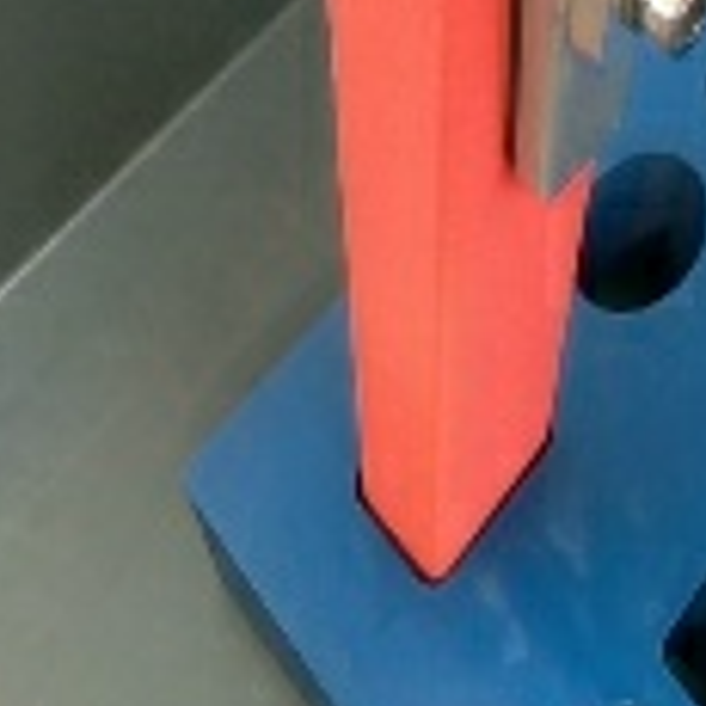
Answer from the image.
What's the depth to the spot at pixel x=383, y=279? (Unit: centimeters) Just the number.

15.8

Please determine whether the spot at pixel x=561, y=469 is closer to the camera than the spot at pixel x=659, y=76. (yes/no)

Yes

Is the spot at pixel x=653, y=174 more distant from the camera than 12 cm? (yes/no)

Yes

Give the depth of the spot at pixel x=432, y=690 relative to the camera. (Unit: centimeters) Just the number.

20.9

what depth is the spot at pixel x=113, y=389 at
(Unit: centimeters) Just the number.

29.7

